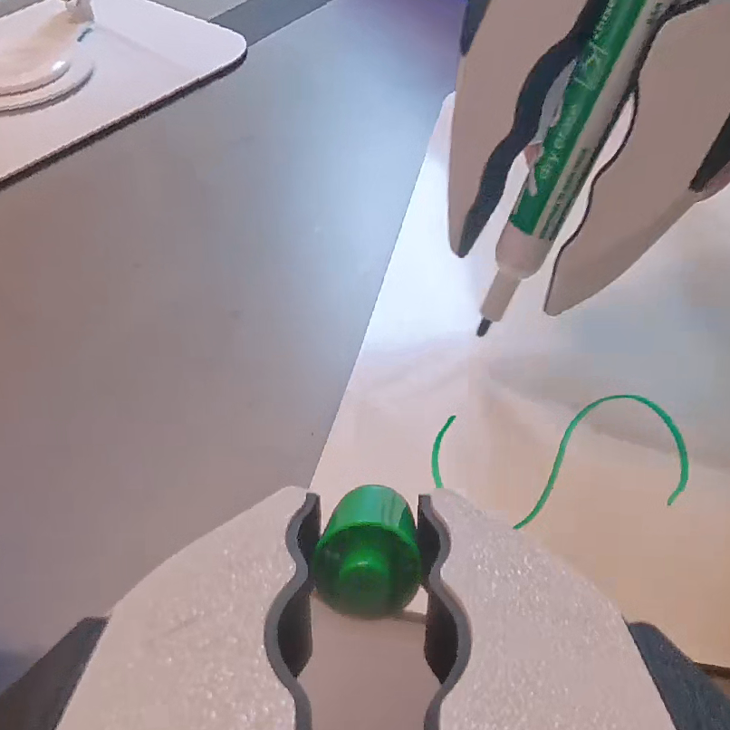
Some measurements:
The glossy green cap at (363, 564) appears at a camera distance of 11.0 cm.
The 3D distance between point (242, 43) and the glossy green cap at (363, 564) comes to 43.6 cm.
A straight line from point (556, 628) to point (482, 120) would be 18.5 cm long.
